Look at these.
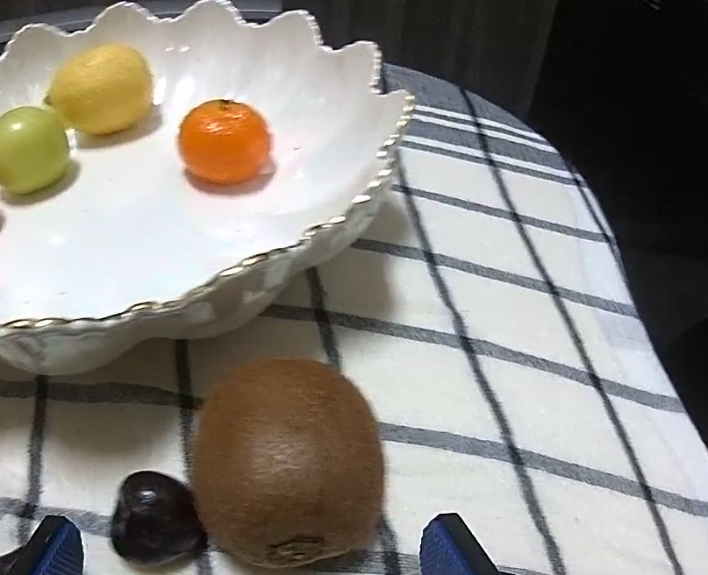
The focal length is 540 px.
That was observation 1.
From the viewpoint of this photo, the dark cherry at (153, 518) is 13.5 centimetres away.
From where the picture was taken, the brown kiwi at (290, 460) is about 13.0 centimetres away.
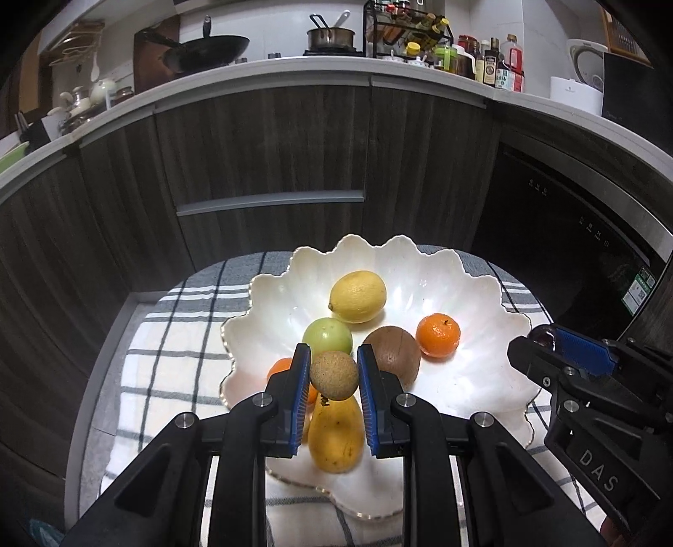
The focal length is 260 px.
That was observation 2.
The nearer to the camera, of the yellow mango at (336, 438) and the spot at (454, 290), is the yellow mango at (336, 438).
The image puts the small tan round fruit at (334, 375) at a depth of 10.5 centimetres.
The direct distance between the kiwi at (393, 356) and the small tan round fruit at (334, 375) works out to 11.0 centimetres.
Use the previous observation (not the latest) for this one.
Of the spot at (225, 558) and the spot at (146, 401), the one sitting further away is the spot at (146, 401).
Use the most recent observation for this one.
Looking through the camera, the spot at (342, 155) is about 63.8 centimetres away.
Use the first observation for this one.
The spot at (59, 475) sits 15.8 centimetres from the camera.
